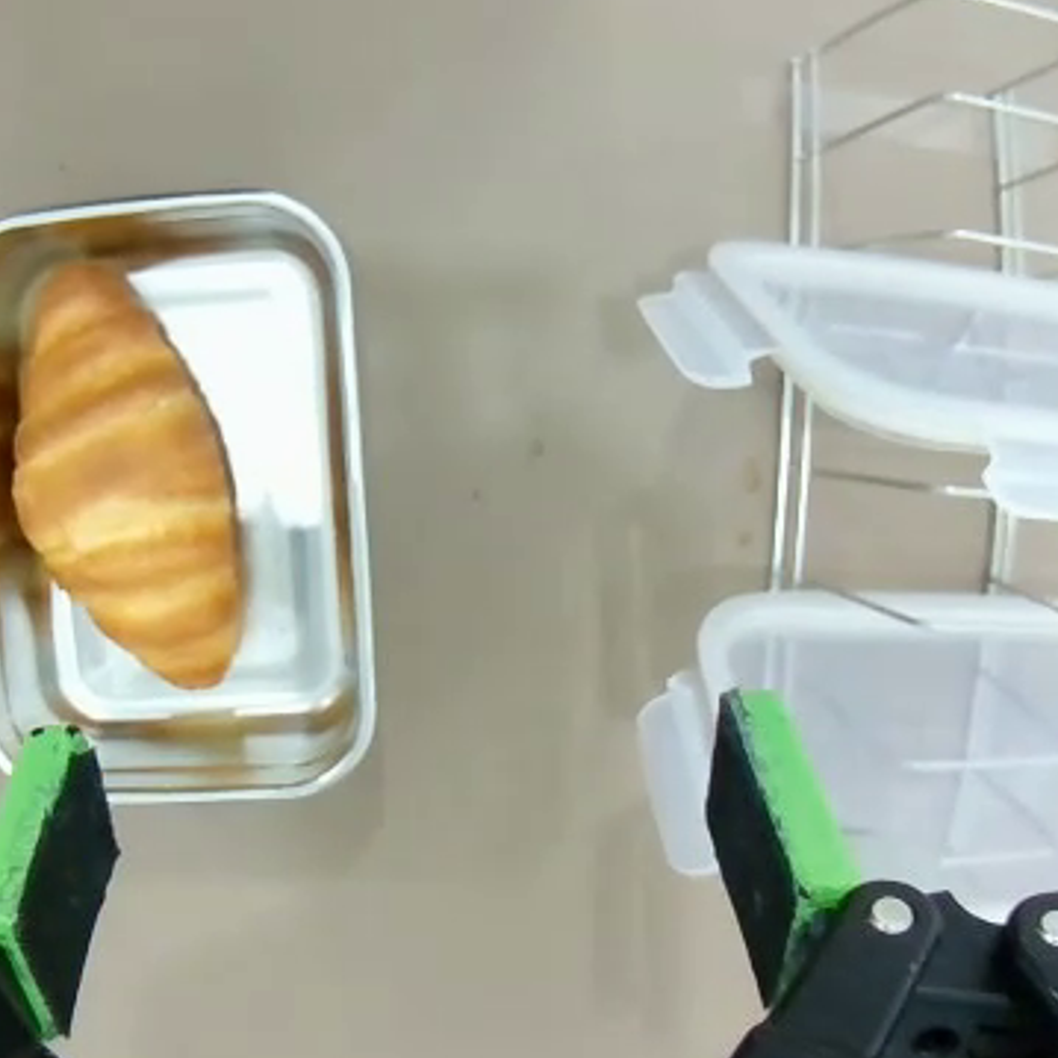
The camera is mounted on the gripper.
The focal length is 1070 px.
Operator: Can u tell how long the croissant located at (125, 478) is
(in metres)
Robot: Roughly 0.138 m at its longest.
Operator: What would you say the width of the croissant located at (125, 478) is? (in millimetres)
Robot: Around 70 mm, I'd say.
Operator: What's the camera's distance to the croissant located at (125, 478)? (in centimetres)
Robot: Estimated at 32.3 cm.
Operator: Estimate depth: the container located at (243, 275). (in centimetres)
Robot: 36.2 cm, roughly.
